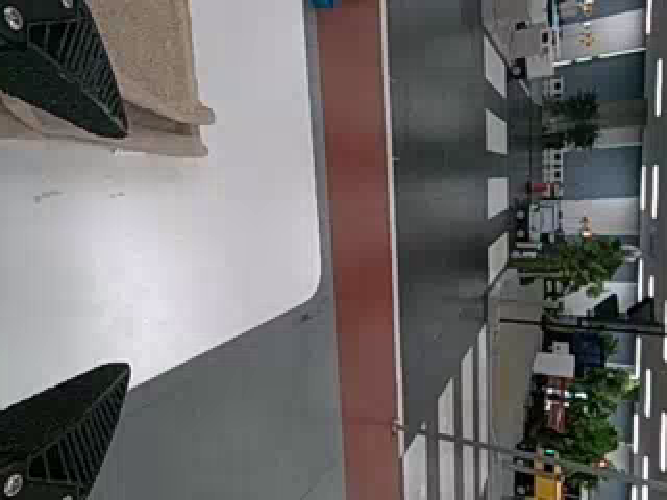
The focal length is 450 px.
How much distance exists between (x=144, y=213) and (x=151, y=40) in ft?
0.39

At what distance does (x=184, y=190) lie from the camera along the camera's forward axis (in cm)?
35.3

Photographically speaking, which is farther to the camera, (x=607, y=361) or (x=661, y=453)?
(x=607, y=361)

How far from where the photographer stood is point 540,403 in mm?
10931

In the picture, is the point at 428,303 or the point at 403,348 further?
the point at 428,303

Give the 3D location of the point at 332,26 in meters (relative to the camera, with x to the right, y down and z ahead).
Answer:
(-0.009, -1.130, 2.269)

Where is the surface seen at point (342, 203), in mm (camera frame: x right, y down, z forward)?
(44, -248, 2400)

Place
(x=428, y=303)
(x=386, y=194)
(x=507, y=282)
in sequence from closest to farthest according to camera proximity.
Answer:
(x=386, y=194), (x=428, y=303), (x=507, y=282)

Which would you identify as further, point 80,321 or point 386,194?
point 386,194

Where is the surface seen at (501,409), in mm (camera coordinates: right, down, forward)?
(2596, 2484, 7196)

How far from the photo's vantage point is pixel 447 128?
4419mm

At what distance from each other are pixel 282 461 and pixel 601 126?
1376.0 centimetres

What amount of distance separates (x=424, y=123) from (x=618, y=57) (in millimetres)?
11445

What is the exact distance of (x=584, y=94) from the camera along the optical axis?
1270.2cm

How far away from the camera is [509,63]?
7915mm

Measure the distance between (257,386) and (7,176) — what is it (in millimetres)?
1613

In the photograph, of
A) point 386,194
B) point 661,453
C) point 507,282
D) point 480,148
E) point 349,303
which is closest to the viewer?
point 349,303

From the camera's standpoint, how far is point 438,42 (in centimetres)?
412.7

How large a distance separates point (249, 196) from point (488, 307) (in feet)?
21.03

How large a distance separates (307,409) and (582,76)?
13670 millimetres

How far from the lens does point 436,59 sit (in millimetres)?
4085

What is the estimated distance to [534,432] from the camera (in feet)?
31.73

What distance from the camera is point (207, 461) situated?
4.899 ft
